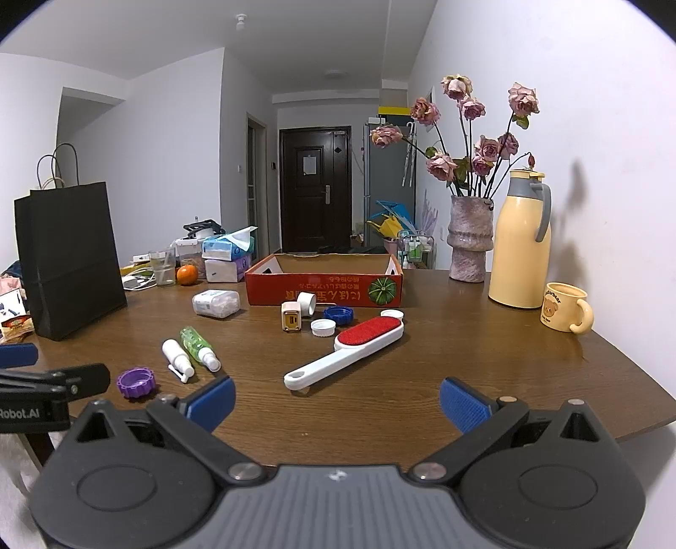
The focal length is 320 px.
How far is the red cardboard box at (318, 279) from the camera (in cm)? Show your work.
Physical size ≈ 32.5 cm
Edge pixels: (245, 279), (401, 280)
Size in the image = √((401 - 245)² + (280 - 279)²) = 156 px
Distance = focal length × physical size / size in the image = 320 × 32.5 / 156 = 66.7 cm
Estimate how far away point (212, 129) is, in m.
2.63
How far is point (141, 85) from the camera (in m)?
2.41
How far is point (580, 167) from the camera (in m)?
0.56
